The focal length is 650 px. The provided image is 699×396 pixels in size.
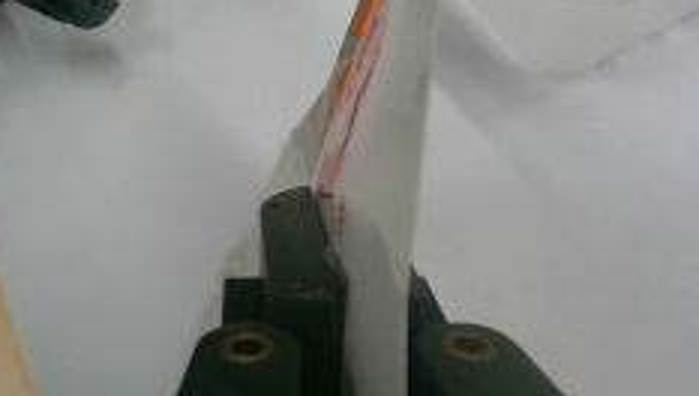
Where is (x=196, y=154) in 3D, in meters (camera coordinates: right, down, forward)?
(-0.066, -0.019, 0.274)

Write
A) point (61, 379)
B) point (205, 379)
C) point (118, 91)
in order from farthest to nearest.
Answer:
point (118, 91) → point (61, 379) → point (205, 379)

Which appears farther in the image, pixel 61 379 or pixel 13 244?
pixel 13 244

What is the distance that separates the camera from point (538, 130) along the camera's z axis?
27.0cm

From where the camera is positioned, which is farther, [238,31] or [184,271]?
[238,31]

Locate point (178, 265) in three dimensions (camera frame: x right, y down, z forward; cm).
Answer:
(-6.8, 2.7, 25.2)

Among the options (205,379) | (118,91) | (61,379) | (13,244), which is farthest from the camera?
(118,91)

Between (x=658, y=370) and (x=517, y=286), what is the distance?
0.050 m

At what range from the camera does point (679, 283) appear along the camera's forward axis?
241 millimetres

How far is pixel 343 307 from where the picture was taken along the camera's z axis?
0.085m

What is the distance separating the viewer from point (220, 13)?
0.307 m

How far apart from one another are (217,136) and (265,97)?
0.028 meters

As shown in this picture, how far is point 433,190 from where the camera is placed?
10.28 inches

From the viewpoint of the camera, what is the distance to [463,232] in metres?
0.253

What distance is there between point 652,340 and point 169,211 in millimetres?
182

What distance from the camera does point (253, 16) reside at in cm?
30.4

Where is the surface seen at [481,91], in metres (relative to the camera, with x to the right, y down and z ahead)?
(0.053, -0.044, 0.280)

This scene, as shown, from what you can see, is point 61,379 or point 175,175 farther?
point 175,175

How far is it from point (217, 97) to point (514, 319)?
153 mm

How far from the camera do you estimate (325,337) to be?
81 millimetres

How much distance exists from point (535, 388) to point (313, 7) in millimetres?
263

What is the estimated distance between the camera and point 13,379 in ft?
0.833

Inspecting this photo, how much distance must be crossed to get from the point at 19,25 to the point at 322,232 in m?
0.281
